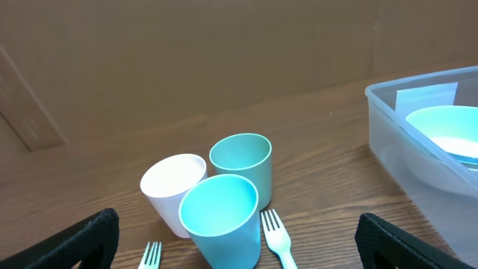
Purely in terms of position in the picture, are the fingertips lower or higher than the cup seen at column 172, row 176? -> lower
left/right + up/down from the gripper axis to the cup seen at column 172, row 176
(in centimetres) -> left: 8, down: 11
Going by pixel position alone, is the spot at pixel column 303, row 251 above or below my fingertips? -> below
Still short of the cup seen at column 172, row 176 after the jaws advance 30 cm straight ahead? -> nope
